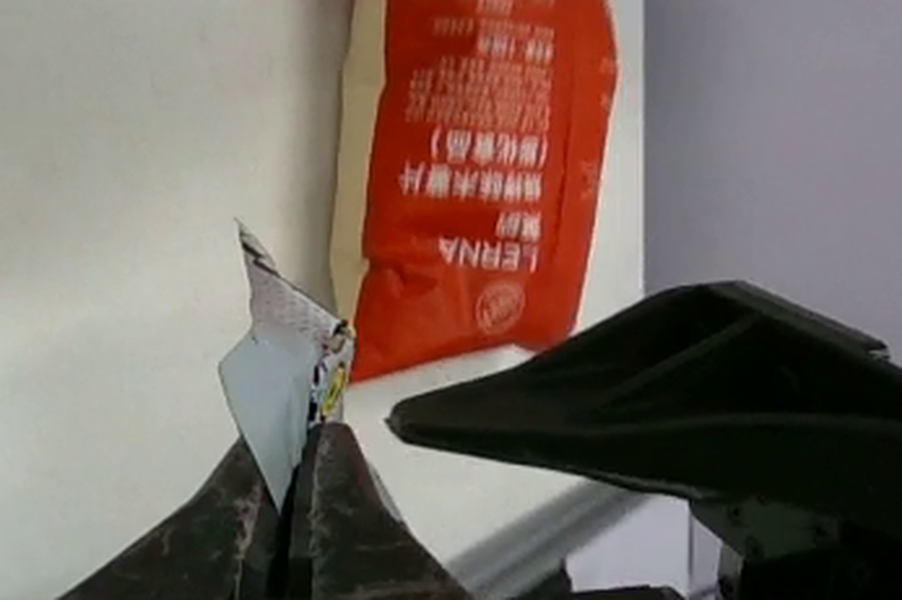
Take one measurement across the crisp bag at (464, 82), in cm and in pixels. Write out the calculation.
Physical span ≈ 13.2 cm
Edge pixels: (344, 73), (613, 95)
Span in pixels = sqrt((613 - 344)^2 + (95 - 73)^2) = 270 px
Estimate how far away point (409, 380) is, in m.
0.555
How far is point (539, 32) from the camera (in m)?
0.449
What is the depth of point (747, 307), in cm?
21.6
